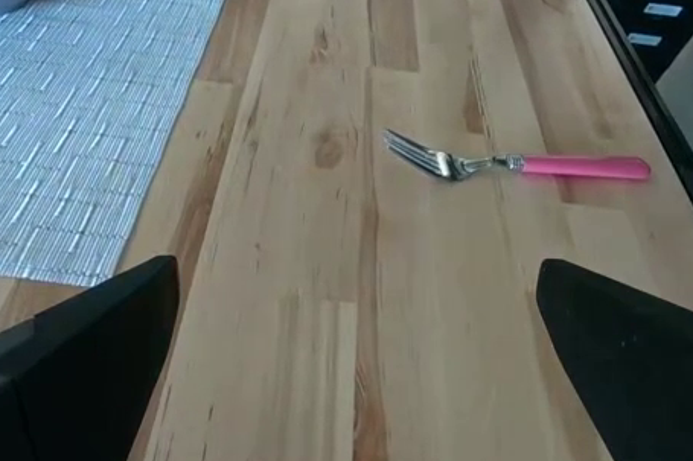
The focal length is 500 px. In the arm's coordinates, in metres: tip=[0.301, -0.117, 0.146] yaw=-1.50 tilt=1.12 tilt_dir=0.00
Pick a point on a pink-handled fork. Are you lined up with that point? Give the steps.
Pink-handled fork: at (518, 166)
Going straight down, the gripper lands: below the picture
Offset right in the picture ~ 0.142 m
Offset up in the picture ~ 0.189 m
Picture right, in the arm's axes = (cos(yaw), sin(yaw)) = (cos(-1.50), sin(-1.50)) = (0.071, -0.997)
Picture up, in the arm's axes = (-sin(yaw), cos(yaw)) = (0.997, 0.071)
Move = offset right * picture right + offset up * picture up = 0.142 * (0.071, -0.997) + 0.189 * (0.997, 0.071) = (0.199, -0.128) m
Target = tip + move = (0.301, -0.117) + (0.199, -0.128) = (0.500, -0.245) m
Distance to move = sqrt(0.199**2 + (-0.128)**2) = 0.237 m
Lined up (within 0.02 m)? 0.237 >= 0.02, so no
